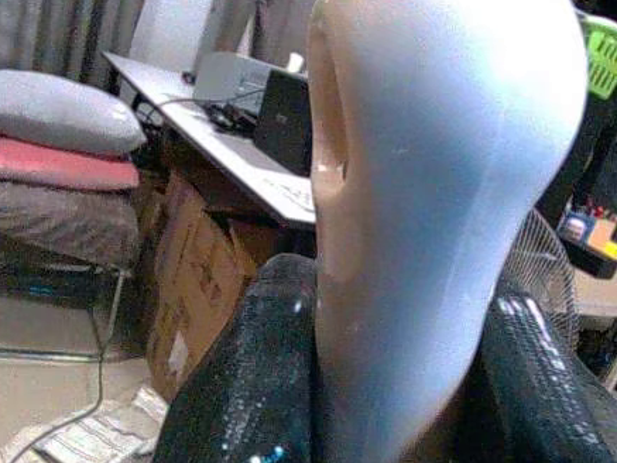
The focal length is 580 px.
Query: What's the depth to the spot at (408, 261)? (in millimeters)
Result: 59 mm
Query: Give me the range from the camera to the spot at (424, 316). (in millimeters)
Result: 61 mm
Query: Depth to the spot at (438, 336), please. (in millimeters)
Result: 62 mm
Query: Quick one: depth of the spot at (403, 69)? (in millimeters)
Result: 57 mm
Query: So how far away from us is the spot at (96, 411) in this picture? (in millimeters)
Result: 1227 mm
Query: How far into the scene is the spot at (98, 459), counting from the camera? (in millimeters)
Result: 1104 mm
